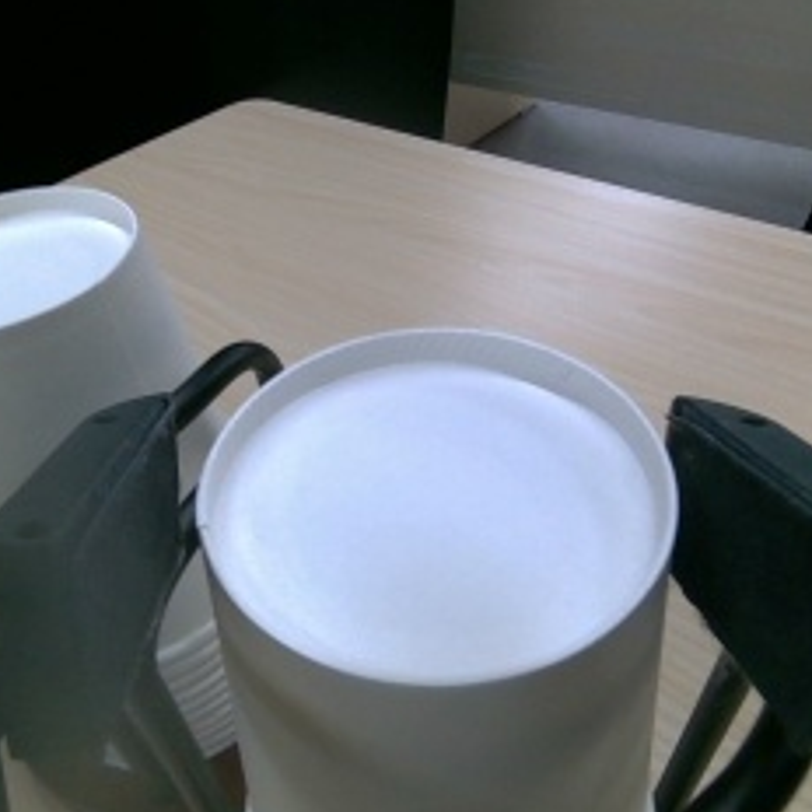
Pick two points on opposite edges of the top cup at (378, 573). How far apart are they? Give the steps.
Actual size ≈ 4.6 cm
Endpoints: (208, 573), (666, 573)
Size in the image = 666 - 208 = 458 px
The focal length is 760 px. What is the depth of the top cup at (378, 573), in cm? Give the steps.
Distance = focal length × actual size / size in the image = 760 × 4.6 / 458 = 7.6 cm
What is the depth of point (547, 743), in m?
0.074
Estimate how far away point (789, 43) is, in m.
1.333
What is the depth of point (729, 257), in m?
0.391
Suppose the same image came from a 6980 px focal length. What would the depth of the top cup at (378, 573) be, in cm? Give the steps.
Distance = focal length × actual size / size in the image = 6980 × 4.6 / 458 = 70.1 cm
